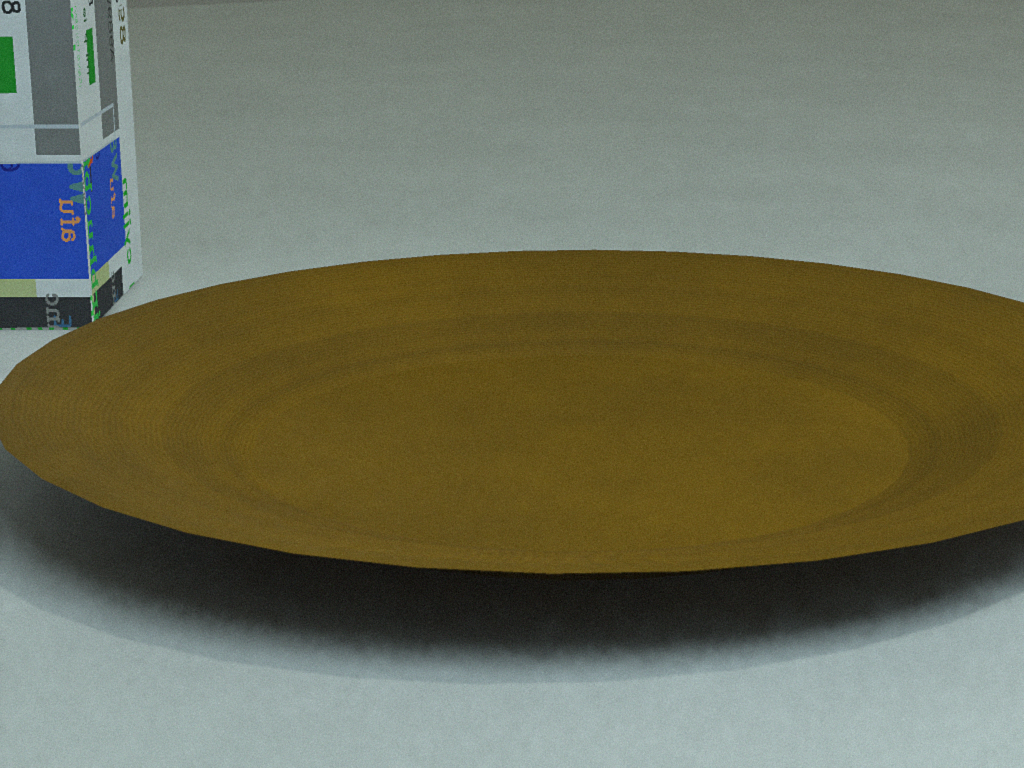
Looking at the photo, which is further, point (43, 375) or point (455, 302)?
point (455, 302)

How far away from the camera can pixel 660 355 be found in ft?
1.519

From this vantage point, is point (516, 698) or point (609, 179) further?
point (609, 179)

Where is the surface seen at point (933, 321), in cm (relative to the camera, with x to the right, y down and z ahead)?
(9.3, -1.4, 45.0)

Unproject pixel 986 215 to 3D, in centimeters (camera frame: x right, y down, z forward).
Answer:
(14.8, -5.3, 64.0)

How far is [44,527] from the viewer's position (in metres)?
0.369

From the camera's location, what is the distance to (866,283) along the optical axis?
0.475 metres

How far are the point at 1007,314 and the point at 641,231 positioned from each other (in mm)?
193

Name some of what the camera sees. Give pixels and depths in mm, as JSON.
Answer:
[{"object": "plate", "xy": [543, 412], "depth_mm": 421}]

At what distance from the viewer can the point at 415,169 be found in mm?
733

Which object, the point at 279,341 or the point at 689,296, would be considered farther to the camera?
the point at 689,296

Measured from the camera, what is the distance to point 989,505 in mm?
328

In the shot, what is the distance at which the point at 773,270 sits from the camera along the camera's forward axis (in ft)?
1.603

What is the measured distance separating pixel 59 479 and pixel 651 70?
27.69 inches

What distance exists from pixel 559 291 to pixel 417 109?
40.8 cm

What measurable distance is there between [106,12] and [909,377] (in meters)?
0.230

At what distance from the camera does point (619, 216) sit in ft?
2.115

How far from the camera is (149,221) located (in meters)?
0.645
